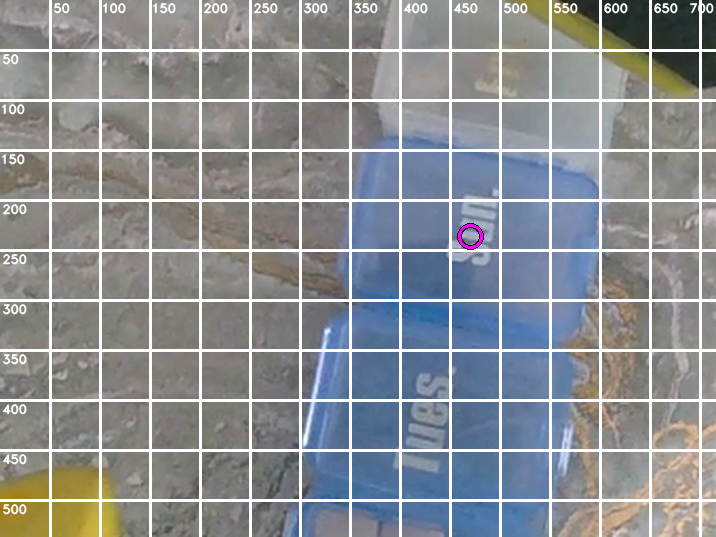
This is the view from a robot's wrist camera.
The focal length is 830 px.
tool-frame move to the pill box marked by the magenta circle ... right by 5 mm / up by 10 mm / forward by 49 mm
